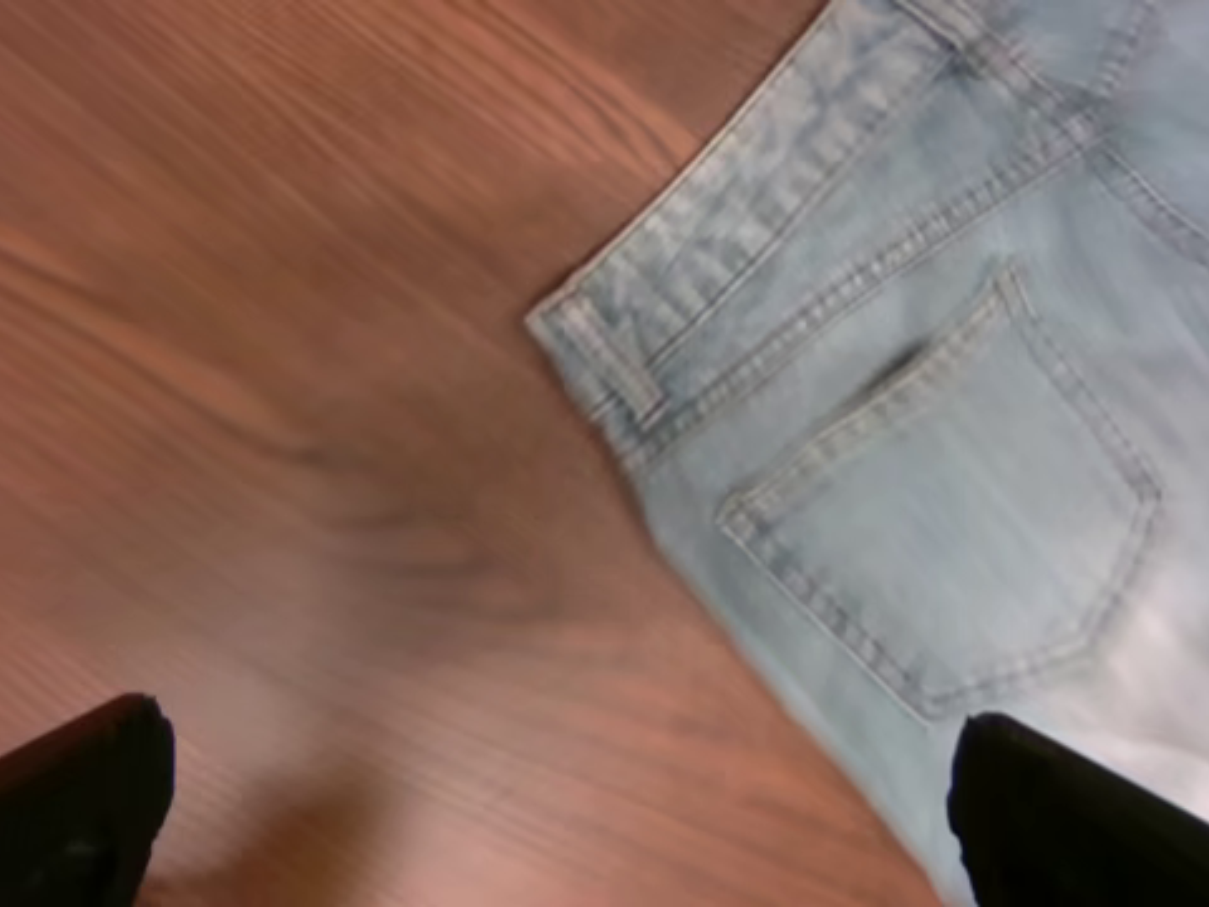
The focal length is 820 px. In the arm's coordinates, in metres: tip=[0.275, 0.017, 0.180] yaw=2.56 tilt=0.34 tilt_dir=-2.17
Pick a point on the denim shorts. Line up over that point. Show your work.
Denim shorts: pixel (958, 348)
Spot straight below the gripper: (561, 488)
Gap right in the picture ≈ 0.135 m
Gap up in the picture ≈ 0.050 m
Picture right, in the arm's axes = (cos(yaw), sin(yaw)) = (cos(2.56), sin(2.56)) = (-0.836, 0.549)
Picture up, in the arm's axes = (-sin(yaw), cos(yaw)) = (-0.549, -0.836)
Move = gap right · picture right + gap up · picture up = 0.135 · (-0.836, 0.549) + 0.050 · (-0.549, -0.836) = (-0.140, 0.032) m
Goal = tip + move = (0.275, 0.017) + (-0.140, 0.032) = (0.135, 0.049) m
Distance to move = √((-0.140)² + 0.032²) = 0.144 m
Lined up before moving (within 0.02 m)? 0.144 ≥ 0.02, so no
